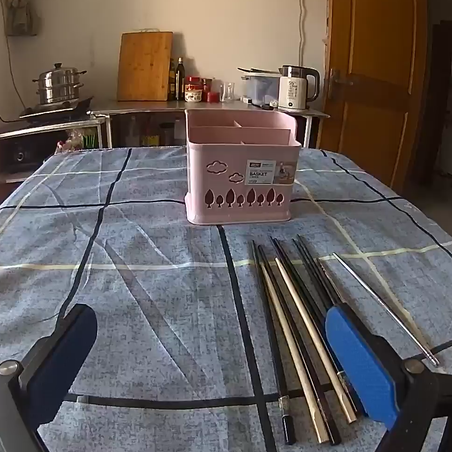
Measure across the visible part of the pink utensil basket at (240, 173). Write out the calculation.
Physical size ≈ 14.4 cm
Opposite edges: (187, 165), (296, 167)
Apparent size = √((296 − 187)² + (167 − 165)²) = 109 px
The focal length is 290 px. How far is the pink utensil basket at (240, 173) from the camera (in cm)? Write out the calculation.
Distance from the camera = focal length × physical size ÷ apparent size = 290 × 14.4 ÷ 109 = 38.3 cm
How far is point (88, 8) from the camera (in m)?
1.268
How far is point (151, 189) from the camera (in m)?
0.463
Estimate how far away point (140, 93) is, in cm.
153.3
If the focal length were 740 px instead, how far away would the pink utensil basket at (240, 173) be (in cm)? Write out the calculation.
Distance from the camera = focal length × physical size ÷ apparent size = 740 × 14.4 ÷ 109 = 97.8 cm
